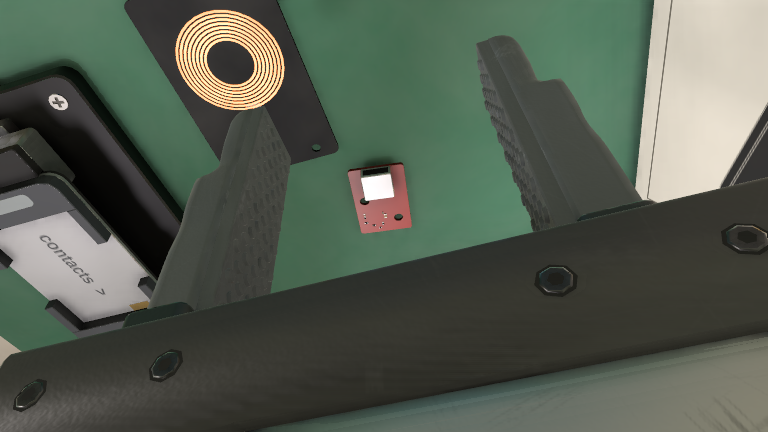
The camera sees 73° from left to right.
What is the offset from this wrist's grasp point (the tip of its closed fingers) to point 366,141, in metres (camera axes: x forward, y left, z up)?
(0.079, 0.006, 0.001)

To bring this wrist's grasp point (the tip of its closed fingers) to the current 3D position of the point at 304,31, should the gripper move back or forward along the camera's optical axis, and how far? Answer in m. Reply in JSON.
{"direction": "forward", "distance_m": 0.045}

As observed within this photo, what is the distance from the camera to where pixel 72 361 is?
0.073 meters

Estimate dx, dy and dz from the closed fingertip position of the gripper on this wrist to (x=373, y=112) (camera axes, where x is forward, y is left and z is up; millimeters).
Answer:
(69, 2, 12)

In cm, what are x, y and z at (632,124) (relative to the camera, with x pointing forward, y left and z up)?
(22.8, -11.0, 4.1)

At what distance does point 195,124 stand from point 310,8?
71 millimetres

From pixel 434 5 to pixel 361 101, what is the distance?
48mm

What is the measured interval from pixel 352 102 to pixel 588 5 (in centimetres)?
9.8

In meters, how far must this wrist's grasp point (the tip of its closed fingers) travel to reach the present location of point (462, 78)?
0.074

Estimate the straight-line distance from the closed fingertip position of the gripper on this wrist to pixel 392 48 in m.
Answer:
0.061

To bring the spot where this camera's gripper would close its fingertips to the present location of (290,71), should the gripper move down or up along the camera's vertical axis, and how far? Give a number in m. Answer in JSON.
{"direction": "up", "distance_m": 0.025}

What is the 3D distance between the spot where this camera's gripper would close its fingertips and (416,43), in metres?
0.063

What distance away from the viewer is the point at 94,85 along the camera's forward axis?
0.672 ft

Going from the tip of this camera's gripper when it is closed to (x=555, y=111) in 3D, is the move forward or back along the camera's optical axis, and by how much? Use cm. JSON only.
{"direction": "back", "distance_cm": 4.5}

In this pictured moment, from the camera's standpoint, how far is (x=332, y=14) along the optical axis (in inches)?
7.50

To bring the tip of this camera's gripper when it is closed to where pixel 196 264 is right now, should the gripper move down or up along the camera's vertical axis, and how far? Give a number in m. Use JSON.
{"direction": "down", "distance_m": 0.042}

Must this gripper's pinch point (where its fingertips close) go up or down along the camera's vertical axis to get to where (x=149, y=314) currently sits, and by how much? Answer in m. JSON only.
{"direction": "down", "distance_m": 0.049}

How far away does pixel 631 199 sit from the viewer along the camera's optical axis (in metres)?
0.082

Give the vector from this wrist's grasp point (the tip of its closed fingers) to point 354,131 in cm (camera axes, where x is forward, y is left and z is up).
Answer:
(7.5, 1.1, 0.5)

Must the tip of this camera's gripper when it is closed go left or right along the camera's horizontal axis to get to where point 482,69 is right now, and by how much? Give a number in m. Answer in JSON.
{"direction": "right", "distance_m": 0.028}
